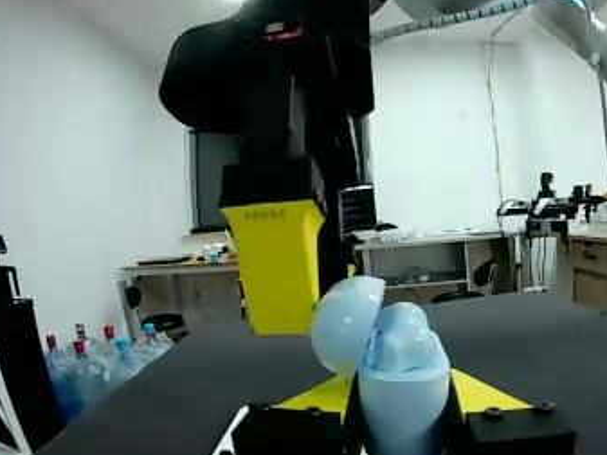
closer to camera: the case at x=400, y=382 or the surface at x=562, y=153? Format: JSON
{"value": "case at x=400, y=382"}
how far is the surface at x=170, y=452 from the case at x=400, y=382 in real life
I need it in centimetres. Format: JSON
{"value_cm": 27.9}
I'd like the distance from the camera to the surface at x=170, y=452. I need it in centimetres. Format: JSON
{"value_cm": 27.1}
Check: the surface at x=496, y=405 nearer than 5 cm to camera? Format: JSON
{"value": false}
